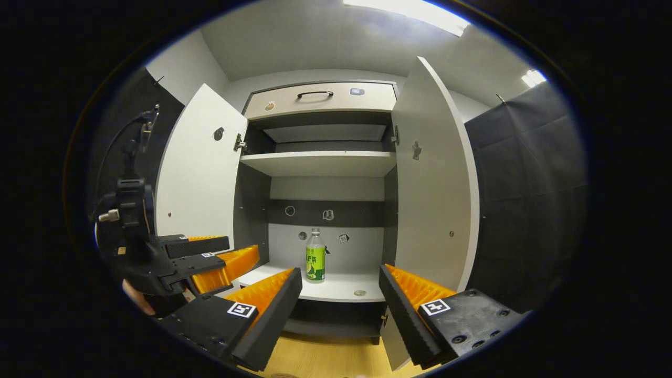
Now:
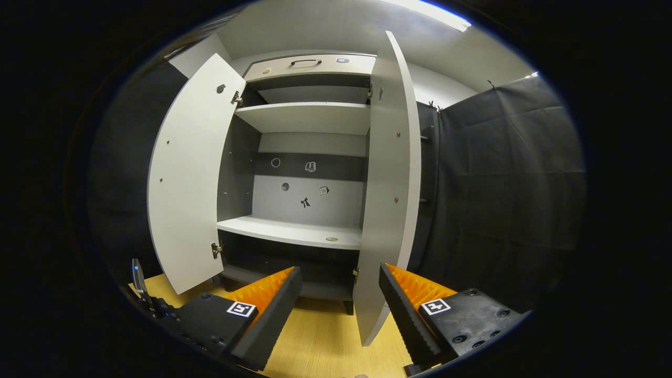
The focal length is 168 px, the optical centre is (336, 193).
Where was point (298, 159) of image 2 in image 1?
[314, 207]
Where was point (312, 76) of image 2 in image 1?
[323, 113]
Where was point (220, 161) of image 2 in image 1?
[231, 219]
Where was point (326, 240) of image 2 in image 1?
[355, 295]
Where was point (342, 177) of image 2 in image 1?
[362, 224]
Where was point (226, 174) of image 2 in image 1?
[239, 230]
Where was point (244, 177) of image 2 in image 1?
[258, 227]
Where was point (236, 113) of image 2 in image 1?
[241, 161]
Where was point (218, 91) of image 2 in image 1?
[216, 138]
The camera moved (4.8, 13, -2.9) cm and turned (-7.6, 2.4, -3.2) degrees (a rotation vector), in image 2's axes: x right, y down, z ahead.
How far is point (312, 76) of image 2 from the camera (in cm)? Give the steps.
In image 1: (323, 113)
Lens distortion: too large to triangulate
Depth by eye ~ 45.3 cm
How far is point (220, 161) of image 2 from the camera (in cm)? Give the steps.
In image 1: (231, 219)
Lens distortion: too large to triangulate
Depth by eye ~ 44.1 cm
